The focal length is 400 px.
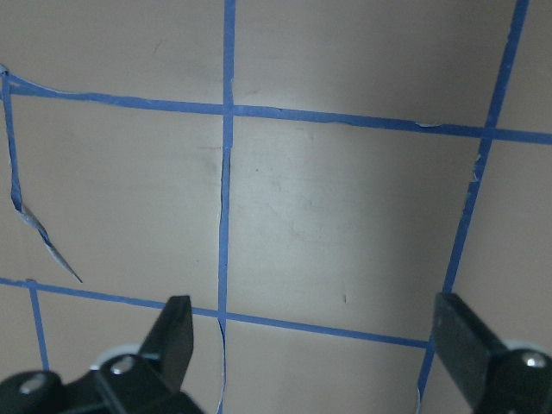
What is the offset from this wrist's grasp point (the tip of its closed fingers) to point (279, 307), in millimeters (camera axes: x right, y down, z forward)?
(-15, 76, 295)

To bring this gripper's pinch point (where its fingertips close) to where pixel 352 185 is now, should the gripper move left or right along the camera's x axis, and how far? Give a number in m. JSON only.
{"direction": "right", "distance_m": 0.056}

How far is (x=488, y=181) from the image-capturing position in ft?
1.231

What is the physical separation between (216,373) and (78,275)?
0.205 metres

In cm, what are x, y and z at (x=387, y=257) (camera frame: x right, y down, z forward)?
(10.8, 5.3, 41.5)

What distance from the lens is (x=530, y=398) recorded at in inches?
3.25

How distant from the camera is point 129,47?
37.8 centimetres

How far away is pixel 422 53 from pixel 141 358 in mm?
335

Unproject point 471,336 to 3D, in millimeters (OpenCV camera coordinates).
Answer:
(53, 37, 114)

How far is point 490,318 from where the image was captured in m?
0.423

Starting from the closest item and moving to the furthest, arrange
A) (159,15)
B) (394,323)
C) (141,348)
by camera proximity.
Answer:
1. (141,348)
2. (159,15)
3. (394,323)

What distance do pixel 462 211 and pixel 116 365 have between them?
362mm

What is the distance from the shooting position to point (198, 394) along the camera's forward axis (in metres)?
0.515

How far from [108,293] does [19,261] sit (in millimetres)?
115

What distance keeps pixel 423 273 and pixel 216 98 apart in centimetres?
27.3

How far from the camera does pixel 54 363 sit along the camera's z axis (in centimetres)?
53.5

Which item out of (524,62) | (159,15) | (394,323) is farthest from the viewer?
(394,323)

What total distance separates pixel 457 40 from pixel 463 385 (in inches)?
12.06

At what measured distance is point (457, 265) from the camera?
0.407 metres

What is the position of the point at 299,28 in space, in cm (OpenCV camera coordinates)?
(1.5, -15.5, 35.3)

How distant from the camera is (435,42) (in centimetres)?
34.2

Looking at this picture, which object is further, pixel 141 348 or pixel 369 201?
pixel 369 201

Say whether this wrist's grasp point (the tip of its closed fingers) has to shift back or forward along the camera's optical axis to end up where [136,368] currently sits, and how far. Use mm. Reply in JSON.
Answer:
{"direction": "back", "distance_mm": 61}

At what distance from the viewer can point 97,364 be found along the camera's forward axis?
1.717 ft

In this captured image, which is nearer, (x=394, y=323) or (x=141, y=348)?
(x=141, y=348)

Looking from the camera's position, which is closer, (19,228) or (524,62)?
(524,62)

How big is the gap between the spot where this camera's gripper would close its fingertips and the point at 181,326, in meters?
0.053
